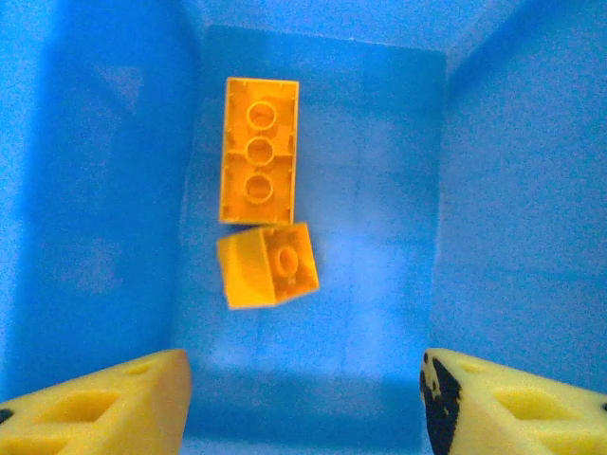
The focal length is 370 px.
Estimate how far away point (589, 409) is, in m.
0.062
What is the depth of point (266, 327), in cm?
18.0
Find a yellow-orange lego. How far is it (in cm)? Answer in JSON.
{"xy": [260, 120], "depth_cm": 16.6}
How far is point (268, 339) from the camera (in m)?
0.179
